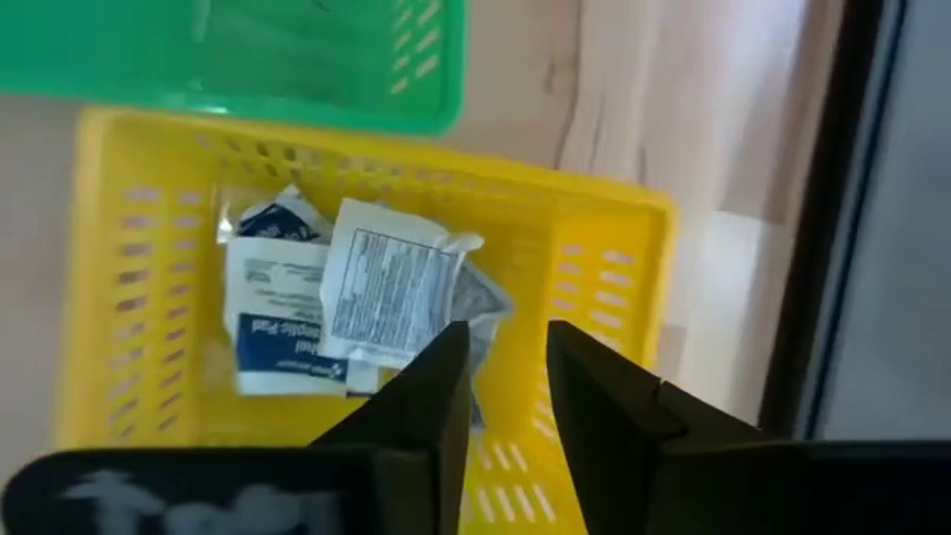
> What's the hand-relative offset to the yellow bin near <134, 177>?
a. left 3.7 in, then up 1.4 in, then forward 0.9 in b. left 3.7 in, then down 1.4 in, then forward 0.9 in c. right 3.7 in, then up 1.4 in, then forward 0.9 in d. right 3.7 in, then down 1.4 in, then forward 0.9 in
a
